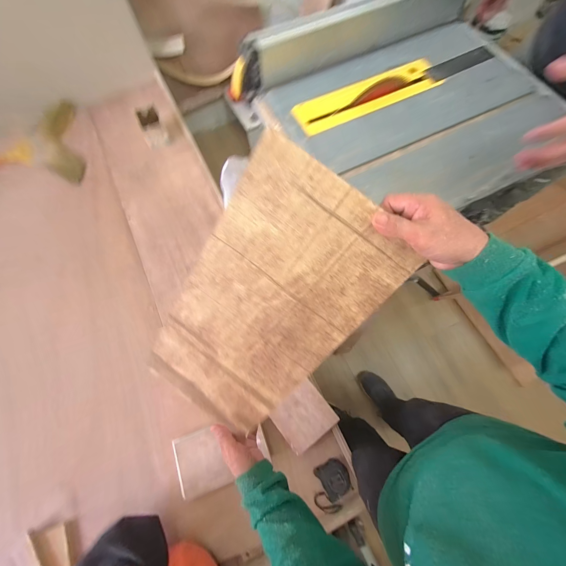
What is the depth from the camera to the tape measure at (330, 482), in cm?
70.8
